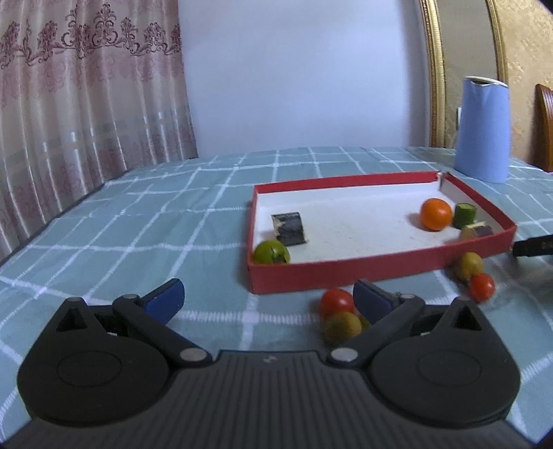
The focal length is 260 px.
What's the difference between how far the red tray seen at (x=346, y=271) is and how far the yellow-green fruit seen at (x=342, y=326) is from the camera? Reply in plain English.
0.052 metres, approximately.
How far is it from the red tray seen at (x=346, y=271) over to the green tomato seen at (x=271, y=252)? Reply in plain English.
About 0.066 metres.
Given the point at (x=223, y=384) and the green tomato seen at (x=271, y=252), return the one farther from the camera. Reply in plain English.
The green tomato seen at (x=271, y=252) sits farther back.
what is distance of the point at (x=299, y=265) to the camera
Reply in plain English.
Somewhere near 0.201 metres.
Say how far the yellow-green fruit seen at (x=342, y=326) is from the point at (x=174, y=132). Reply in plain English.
I'd say 1.400 metres.
